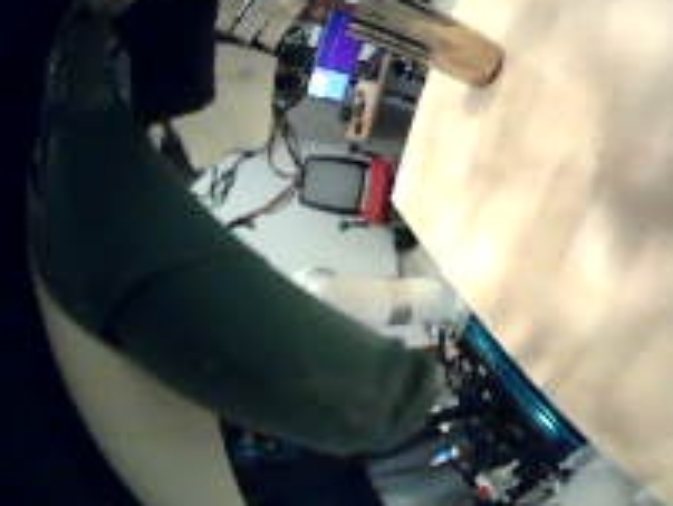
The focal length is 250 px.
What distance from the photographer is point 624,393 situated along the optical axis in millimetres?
128

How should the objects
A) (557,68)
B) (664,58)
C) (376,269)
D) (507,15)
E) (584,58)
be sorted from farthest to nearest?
(376,269) > (507,15) > (557,68) > (584,58) > (664,58)

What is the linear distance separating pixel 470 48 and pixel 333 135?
2374 millimetres

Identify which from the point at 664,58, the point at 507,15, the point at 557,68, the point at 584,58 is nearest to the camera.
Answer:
the point at 664,58

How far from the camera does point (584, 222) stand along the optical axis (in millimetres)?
176

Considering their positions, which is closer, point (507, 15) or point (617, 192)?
point (617, 192)

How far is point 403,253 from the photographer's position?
2449mm

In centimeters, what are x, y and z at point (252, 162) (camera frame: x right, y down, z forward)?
(-84.8, -78.6, 247.6)

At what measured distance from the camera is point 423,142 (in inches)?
23.92

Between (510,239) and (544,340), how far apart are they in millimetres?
150

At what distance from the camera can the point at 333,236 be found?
2.560 metres

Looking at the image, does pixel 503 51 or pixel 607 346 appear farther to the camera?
pixel 503 51

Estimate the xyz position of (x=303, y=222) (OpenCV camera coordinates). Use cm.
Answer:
(-31.7, -27.0, 253.4)

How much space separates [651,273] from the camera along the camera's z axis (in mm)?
103

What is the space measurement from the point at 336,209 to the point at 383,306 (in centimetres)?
169.7

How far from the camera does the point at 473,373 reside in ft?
1.524

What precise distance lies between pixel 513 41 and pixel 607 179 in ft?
1.084

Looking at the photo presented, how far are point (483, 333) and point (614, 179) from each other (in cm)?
36.8

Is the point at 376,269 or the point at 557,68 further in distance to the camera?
the point at 376,269

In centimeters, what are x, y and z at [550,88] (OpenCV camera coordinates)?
(26.4, -22.3, 20.1)

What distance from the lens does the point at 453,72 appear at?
34.6 cm

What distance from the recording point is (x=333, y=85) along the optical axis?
1949 millimetres

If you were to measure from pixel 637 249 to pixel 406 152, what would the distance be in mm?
686
